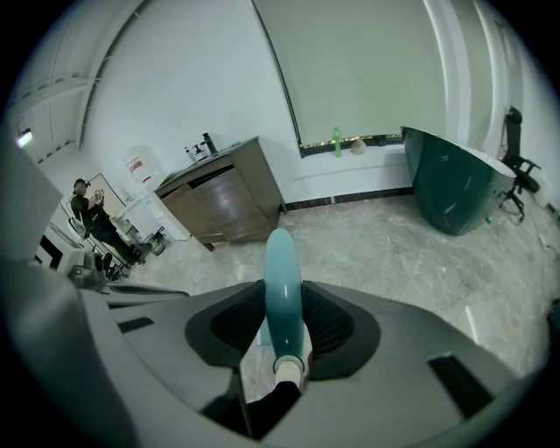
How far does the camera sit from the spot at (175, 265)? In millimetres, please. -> about 1235 millimetres
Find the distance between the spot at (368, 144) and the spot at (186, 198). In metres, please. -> about 1.621 metres
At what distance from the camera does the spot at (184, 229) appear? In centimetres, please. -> about 149.1 centimetres
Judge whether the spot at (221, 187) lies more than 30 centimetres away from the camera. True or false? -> true
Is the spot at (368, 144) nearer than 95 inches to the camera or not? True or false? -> true
